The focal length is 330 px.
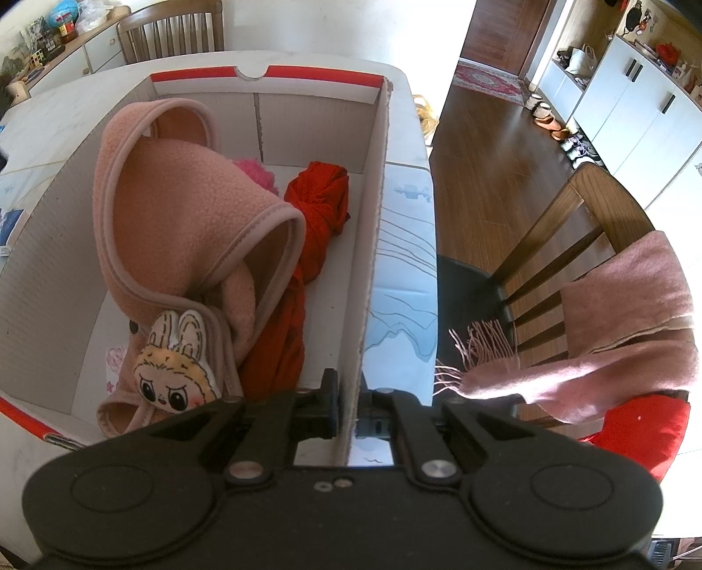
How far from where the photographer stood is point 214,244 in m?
0.149

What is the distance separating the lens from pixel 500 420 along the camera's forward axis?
0.237 ft

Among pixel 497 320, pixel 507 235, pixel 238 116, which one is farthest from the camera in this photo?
pixel 507 235

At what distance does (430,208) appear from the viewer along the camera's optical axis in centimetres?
28.6

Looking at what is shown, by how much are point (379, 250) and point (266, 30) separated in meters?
1.142

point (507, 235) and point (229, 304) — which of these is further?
point (507, 235)

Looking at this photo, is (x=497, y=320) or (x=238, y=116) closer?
(x=238, y=116)

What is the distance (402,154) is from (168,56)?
3.866 feet

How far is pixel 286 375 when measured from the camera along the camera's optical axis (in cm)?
18.7

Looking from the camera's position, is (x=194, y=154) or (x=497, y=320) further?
(x=497, y=320)

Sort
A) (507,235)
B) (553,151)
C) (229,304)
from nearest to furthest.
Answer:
(229,304) → (507,235) → (553,151)

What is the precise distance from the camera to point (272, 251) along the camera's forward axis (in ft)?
0.583

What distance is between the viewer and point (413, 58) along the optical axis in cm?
93.5

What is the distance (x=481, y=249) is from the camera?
1196 mm

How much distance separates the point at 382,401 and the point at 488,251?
124.8 cm

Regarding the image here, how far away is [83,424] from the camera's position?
171 mm

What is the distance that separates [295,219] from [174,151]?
0.256 ft

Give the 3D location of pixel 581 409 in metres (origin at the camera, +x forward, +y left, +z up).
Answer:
(0.343, -0.324, -0.148)

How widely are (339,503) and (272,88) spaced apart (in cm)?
26.7

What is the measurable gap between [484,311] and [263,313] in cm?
52.2

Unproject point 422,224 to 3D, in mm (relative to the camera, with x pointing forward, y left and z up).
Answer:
(276, -68, 67)

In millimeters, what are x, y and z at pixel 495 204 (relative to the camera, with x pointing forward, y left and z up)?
(1327, -684, 443)

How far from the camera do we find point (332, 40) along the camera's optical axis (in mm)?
890
